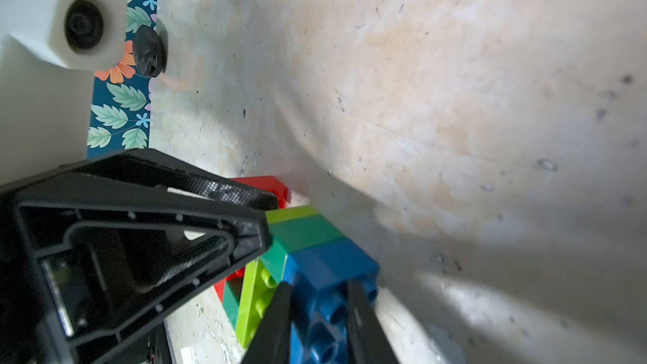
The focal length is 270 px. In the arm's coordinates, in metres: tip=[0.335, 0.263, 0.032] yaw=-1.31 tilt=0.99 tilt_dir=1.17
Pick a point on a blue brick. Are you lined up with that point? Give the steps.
Blue brick: at (331, 262)
Going straight down, the gripper lands at: (313, 296)
Gap right in the image ~ 0.003 m
Gap up in the image ~ 0.012 m
Image right, in the arm's axes = (cos(yaw), sin(yaw)) = (cos(-1.31), sin(-1.31)) = (0.258, -0.966)
Image up, in the arm's axes = (-sin(yaw), cos(yaw)) = (0.966, 0.258)
Move = gap right * image right + gap up * image up = 0.003 * (0.258, -0.966) + 0.012 * (0.966, 0.258) = (0.012, 0.000) m
New position = tip + move = (0.335, 0.263) + (0.012, 0.000) = (0.347, 0.263) m
Length of the move = sqrt(0.012**2 + 0.000**2) = 0.012 m
Lined up (within 0.02 m)? 0.012 < 0.02, so yes
